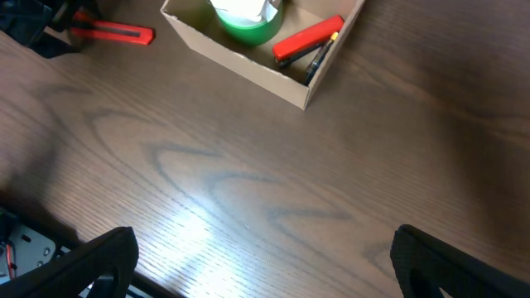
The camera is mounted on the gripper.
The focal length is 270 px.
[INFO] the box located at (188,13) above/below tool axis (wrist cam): 0.085 m up
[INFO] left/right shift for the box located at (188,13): 0.096 m left
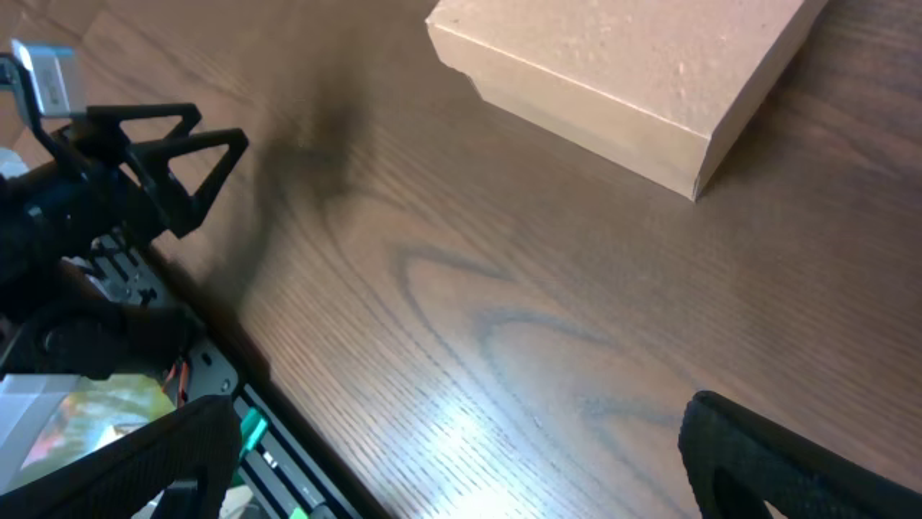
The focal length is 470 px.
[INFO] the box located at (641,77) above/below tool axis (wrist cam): 0.056 m up
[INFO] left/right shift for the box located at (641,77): 0.095 m right
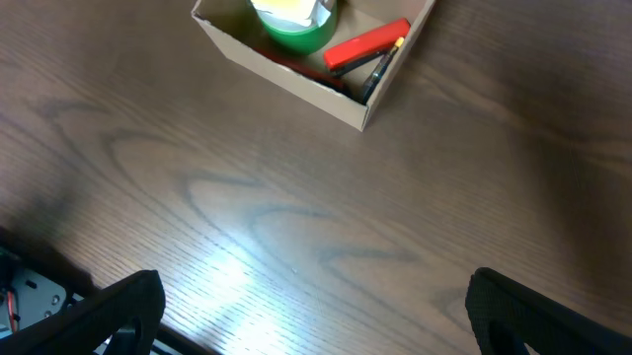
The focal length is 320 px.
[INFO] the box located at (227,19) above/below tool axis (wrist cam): 0.083 m up
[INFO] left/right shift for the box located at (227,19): 0.095 m left
